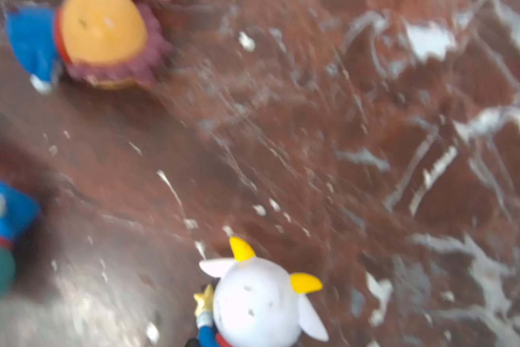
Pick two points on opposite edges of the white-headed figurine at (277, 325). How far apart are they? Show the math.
Physical size ≈ 3.8 cm
Opposite edges: (199, 331), (322, 323)
Apparent size = √((322 − 199)² + (331 − 323)²) = 123 px
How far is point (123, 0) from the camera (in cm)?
8.8
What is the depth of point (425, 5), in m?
0.115
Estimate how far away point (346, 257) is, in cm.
10.4
